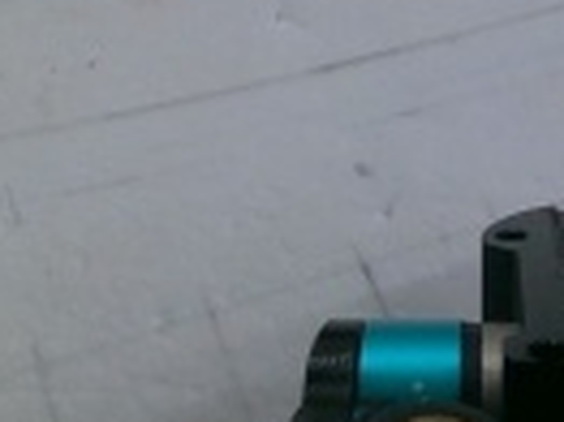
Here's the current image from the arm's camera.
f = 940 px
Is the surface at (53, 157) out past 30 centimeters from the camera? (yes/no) No.
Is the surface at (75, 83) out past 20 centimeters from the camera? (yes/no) No.
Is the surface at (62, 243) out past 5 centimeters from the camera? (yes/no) Yes.
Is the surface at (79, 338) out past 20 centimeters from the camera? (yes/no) No.
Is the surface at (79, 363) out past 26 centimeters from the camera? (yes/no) No.
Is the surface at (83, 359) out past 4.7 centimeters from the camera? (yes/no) Yes.
